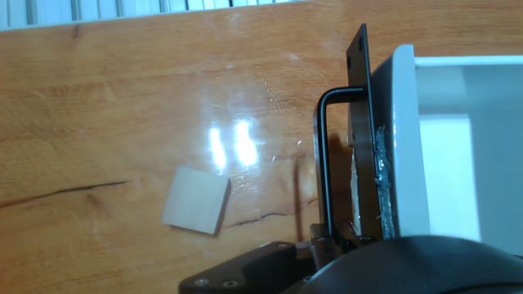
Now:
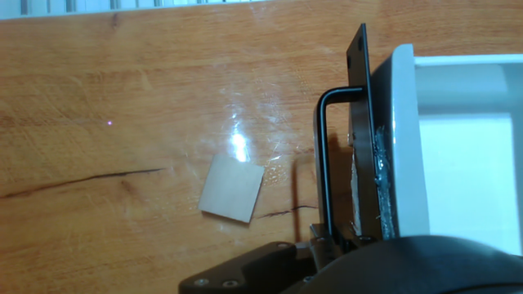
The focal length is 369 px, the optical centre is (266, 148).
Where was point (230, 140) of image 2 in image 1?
[196, 150]
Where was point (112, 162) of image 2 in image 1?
[77, 176]
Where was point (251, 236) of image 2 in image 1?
[220, 246]
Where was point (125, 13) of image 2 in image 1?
[87, 24]
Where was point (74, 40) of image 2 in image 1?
[36, 53]
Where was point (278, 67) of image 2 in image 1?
[243, 74]
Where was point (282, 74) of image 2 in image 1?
[248, 82]
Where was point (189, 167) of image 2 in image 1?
[156, 178]
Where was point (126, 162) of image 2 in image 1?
[91, 175]
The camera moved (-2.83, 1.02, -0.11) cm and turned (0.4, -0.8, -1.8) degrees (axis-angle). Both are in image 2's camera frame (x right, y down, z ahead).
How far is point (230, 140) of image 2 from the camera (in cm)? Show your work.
Same point in image 1: (196, 150)
Lens distortion: small
Without the rotation = (196, 150) rotated by (-0.4, 0.8, 1.8) degrees = (201, 150)
Disparity in x = 201 - 230 = -29 px
Pixels from centre = 201 - 266 = -65 px
Depth = (focal length · move right - pixels from centre · move ahead) / disparity = (369 · (-2.83) - (-65) · (-0.11)) / (-29) = (-1044.27 - 7.15) / (-29) = -1051.42 / (-29) = 36.3 cm
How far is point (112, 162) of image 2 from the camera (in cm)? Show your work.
Same point in image 1: (77, 176)
Lens distortion: small
Without the rotation = (77, 176) rotated by (-0.4, 0.8, 1.8) degrees = (83, 173)
Disparity in x = 83 - 112 = -29 px
Pixels from centre = 83 - 266 = -183 px
Depth = (focal length · move right - pixels from centre · move ahead) / disparity = (369 · (-2.83) - (-183) · (-0.11)) / (-29) = (-1044.27 - 20.13) / (-29) = -1064.4 / (-29) = 36.7 cm
